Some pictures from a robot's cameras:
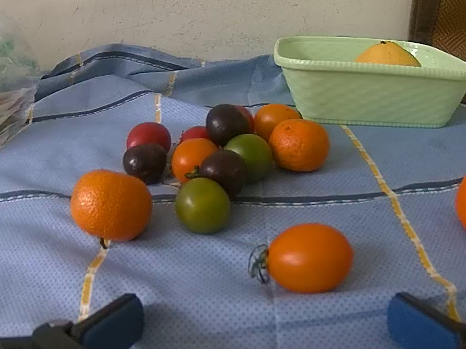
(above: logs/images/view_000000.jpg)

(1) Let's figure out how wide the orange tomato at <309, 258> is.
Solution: Roughly 3.5 cm
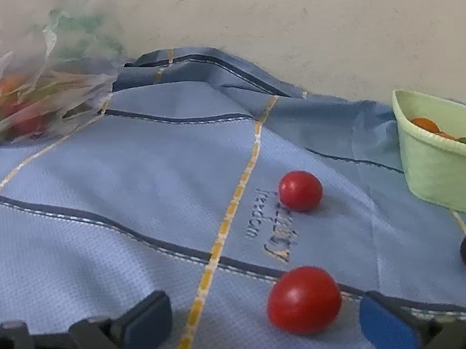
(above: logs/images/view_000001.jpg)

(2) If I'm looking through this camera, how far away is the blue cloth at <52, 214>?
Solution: Roughly 19.8 cm
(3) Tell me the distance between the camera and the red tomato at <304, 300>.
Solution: Roughly 14.9 cm
